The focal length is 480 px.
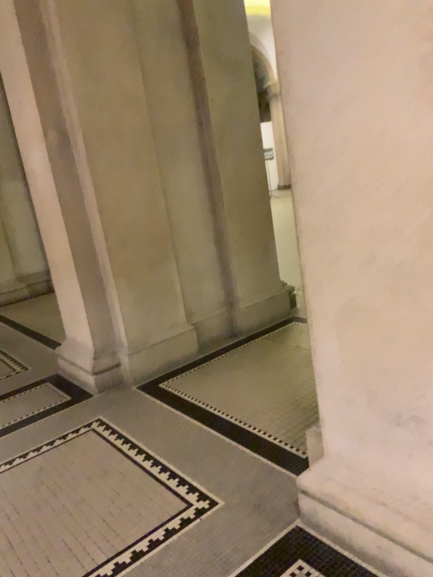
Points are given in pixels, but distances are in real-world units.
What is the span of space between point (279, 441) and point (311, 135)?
158 centimetres

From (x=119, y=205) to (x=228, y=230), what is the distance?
3.37 ft

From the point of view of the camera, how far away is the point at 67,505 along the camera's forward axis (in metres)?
2.25

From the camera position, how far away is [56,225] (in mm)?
3420

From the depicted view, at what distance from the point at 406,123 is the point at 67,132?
247 cm

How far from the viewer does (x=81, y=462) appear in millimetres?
2582

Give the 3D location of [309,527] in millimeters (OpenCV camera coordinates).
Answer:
(365, 959, 1877)

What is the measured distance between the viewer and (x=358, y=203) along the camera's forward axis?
1423 millimetres

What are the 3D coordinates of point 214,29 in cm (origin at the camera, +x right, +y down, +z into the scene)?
(-1, -196, 371)

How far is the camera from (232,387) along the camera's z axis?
316 cm

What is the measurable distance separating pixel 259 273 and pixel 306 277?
2543mm

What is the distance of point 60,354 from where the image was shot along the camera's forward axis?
3.70 metres

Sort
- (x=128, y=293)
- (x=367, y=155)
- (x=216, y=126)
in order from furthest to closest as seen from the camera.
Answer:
(x=216, y=126)
(x=128, y=293)
(x=367, y=155)

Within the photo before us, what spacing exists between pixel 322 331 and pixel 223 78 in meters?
2.77

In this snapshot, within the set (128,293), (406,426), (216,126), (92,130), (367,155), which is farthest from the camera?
(216,126)

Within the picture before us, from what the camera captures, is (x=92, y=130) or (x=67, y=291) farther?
(x=67, y=291)

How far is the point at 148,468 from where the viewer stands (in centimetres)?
241

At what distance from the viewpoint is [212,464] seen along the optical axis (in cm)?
238

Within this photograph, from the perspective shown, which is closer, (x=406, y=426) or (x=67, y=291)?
(x=406, y=426)

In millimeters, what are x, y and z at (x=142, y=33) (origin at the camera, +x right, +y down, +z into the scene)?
(-520, -1760, 3402)

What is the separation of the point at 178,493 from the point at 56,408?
1.42 meters

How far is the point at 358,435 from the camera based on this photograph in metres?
1.67
